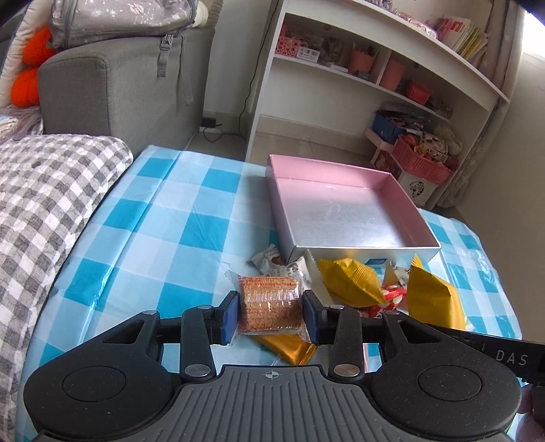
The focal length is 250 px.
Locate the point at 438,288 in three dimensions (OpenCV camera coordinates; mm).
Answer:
(134, 43, 171)

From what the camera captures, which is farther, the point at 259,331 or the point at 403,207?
the point at 403,207

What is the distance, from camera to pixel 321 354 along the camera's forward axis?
0.24m

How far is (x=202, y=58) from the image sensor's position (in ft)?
2.49

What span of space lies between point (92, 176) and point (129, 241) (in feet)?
0.36

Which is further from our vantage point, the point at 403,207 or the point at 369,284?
the point at 403,207

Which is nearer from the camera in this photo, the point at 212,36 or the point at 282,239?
the point at 282,239

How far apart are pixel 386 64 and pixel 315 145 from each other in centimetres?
58.8

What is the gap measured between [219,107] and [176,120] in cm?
49.5

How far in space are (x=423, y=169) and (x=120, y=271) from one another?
3.854 ft

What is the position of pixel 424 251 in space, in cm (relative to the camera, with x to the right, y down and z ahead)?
(22.7, 2.5, 33.1)

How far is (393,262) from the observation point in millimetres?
325

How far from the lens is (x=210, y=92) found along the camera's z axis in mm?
1034

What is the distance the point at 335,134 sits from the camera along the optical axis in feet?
4.20

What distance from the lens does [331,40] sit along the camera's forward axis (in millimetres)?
848

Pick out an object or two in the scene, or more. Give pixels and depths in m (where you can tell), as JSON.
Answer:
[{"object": "clear-wrapped orange wafer block", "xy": [270, 308]}, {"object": "checked bench", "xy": [191, 218], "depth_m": 0.323}]

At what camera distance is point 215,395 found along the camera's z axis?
0.05 meters

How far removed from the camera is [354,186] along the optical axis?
1.531ft
